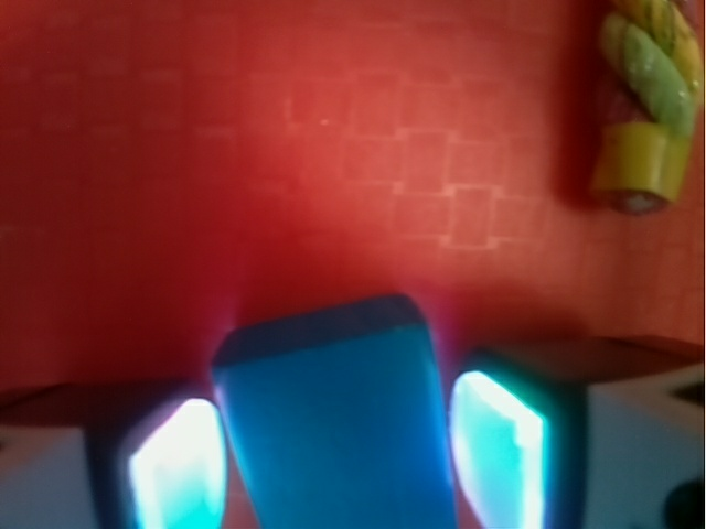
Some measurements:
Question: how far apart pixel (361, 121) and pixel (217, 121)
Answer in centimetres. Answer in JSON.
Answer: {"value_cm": 2.0}

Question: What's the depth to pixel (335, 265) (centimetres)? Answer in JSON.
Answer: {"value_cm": 5.4}

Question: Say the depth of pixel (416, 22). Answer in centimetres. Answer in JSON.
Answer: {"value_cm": 4.9}

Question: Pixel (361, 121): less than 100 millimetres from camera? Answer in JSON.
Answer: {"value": true}

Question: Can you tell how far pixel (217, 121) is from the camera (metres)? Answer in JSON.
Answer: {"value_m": 0.050}

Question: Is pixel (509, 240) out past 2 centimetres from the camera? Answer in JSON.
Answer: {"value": true}

